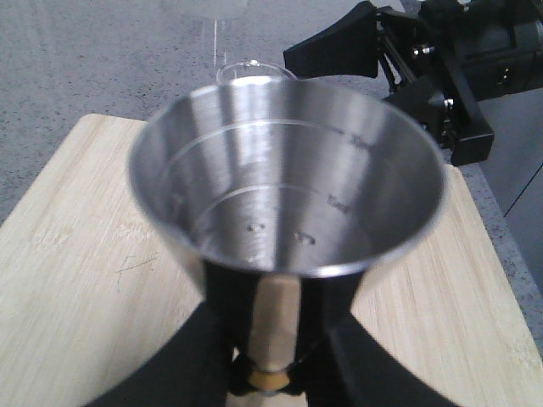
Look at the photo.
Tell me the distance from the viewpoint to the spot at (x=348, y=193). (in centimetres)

10 centimetres

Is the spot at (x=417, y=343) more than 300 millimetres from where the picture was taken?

Nope

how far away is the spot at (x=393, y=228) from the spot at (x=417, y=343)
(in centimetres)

15 centimetres

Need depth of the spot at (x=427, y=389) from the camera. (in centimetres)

7 centimetres

